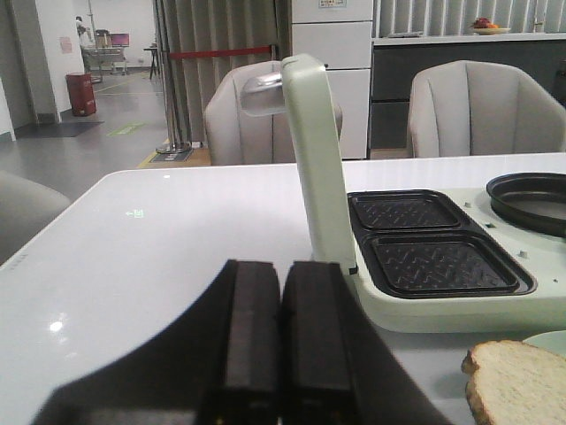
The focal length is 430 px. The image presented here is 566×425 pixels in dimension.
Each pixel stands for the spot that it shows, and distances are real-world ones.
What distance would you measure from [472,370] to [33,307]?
43.0cm

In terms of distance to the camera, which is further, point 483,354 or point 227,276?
point 483,354

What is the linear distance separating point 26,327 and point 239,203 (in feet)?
1.207

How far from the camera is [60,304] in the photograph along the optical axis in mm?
470

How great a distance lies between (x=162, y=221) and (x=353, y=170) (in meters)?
0.405

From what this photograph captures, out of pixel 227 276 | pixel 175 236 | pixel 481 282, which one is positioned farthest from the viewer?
pixel 175 236

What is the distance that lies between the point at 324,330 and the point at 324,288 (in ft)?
0.052

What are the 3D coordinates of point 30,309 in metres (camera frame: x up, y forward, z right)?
(-0.123, 0.462, -0.267)

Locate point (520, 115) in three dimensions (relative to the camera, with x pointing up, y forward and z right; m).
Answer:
(0.238, 1.347, 0.729)

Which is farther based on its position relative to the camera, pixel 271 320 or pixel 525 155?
pixel 525 155

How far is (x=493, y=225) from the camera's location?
18.87 inches

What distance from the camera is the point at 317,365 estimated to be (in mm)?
75

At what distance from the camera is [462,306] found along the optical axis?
35.4cm

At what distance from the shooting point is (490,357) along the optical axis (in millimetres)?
321

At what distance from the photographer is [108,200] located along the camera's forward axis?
765mm

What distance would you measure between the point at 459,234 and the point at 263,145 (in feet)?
4.052

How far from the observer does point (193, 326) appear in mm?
83

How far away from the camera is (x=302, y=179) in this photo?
327mm

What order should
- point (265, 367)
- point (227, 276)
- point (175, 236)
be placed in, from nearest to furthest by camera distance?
point (265, 367) < point (227, 276) < point (175, 236)

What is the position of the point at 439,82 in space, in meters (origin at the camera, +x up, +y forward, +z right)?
(0.342, 1.358, 0.487)

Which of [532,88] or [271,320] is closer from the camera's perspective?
[271,320]

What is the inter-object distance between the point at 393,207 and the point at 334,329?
0.482 metres

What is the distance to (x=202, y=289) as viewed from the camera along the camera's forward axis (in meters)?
0.486
